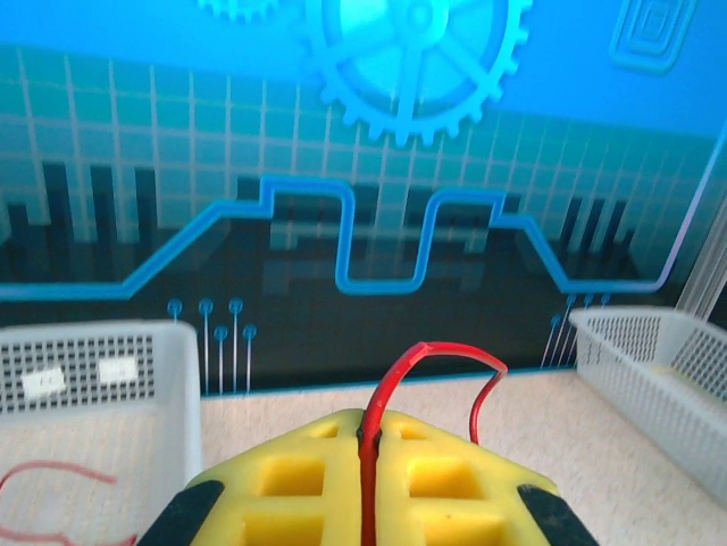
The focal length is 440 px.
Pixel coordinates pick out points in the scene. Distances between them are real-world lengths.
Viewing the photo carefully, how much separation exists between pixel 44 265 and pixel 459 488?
560mm

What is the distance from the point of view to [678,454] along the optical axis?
0.57m

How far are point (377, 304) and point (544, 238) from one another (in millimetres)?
274

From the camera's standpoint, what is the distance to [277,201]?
0.53m

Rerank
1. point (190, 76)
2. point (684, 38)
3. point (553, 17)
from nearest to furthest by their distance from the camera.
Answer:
point (190, 76)
point (553, 17)
point (684, 38)

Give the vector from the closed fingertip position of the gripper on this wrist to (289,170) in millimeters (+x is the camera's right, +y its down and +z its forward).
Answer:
(-89, -155, 431)

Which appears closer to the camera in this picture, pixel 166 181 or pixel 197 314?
pixel 166 181

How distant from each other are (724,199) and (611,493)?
539 millimetres

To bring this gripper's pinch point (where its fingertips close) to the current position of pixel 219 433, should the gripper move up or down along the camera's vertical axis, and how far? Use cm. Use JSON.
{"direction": "down", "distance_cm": 16.0}

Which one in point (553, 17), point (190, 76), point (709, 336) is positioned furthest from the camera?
point (709, 336)

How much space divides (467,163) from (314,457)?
56.1cm

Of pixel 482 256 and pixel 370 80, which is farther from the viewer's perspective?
pixel 482 256

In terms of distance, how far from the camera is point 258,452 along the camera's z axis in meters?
0.07

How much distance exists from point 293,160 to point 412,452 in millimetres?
486

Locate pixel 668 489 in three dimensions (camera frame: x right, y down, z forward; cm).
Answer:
(37.4, 26.6, 53.6)

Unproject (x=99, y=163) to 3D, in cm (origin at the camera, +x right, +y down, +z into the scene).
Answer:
(-28.0, -11.6, 46.5)

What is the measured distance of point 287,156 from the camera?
51.7cm

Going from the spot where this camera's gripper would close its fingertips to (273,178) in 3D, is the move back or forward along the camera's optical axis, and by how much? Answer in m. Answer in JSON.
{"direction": "forward", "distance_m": 0.429}

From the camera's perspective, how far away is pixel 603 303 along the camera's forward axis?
0.76 meters

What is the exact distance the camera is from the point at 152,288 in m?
0.53

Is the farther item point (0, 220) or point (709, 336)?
point (709, 336)

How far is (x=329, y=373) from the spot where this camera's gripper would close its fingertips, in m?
0.58

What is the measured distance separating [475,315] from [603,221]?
0.25 meters

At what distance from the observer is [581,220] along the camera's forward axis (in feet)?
2.21

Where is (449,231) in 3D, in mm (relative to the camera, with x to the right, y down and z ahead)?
(120, -57, 617)

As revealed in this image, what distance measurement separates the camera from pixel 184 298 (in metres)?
0.55

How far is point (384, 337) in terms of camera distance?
658 millimetres
